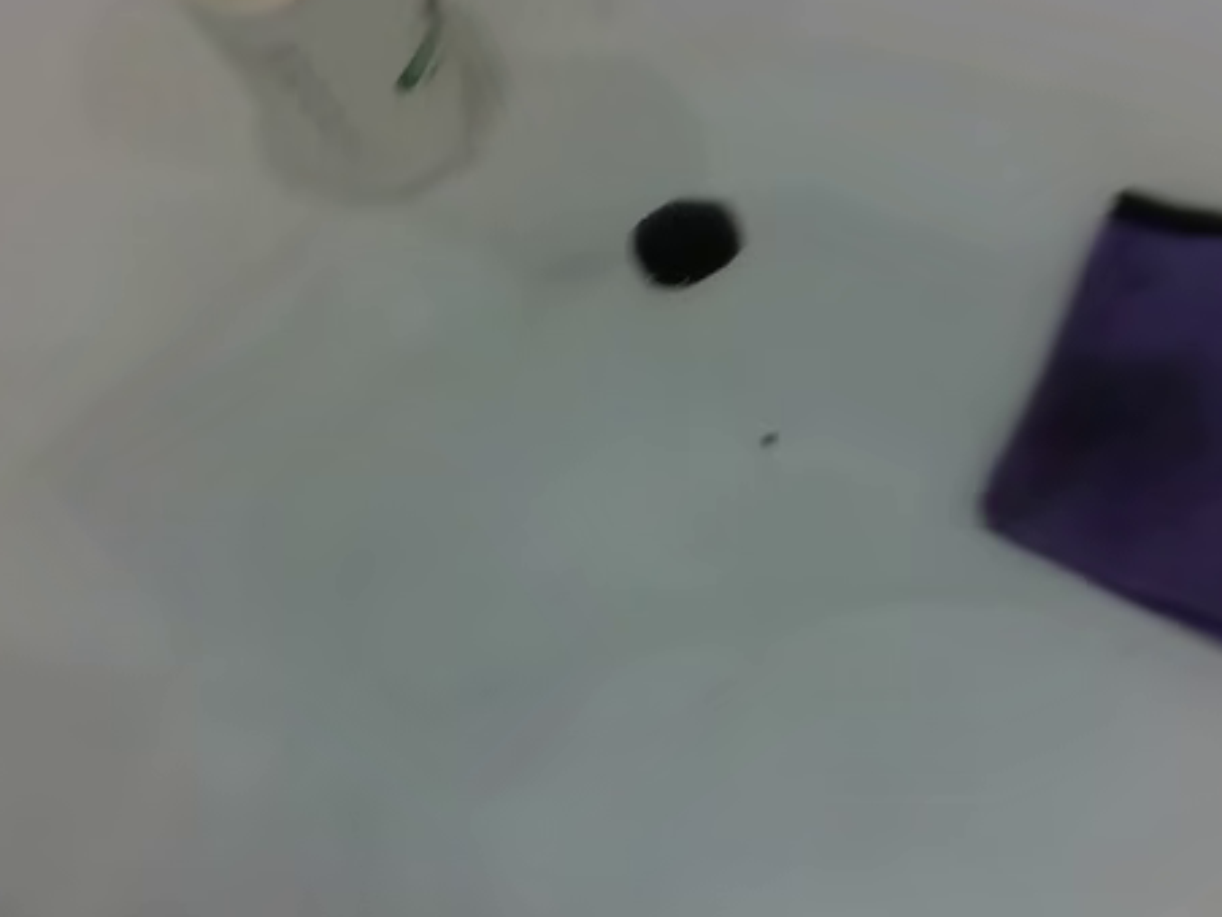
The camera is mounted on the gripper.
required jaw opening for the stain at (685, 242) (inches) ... 1.4
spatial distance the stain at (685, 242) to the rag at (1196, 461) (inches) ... 7.0
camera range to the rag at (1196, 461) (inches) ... 19.0
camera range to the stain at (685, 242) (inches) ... 21.5
